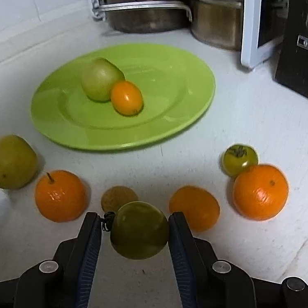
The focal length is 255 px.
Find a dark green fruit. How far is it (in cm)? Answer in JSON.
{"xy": [139, 229], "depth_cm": 11.0}
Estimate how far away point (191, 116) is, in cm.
23.3
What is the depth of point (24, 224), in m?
0.20
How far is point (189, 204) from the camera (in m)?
0.16
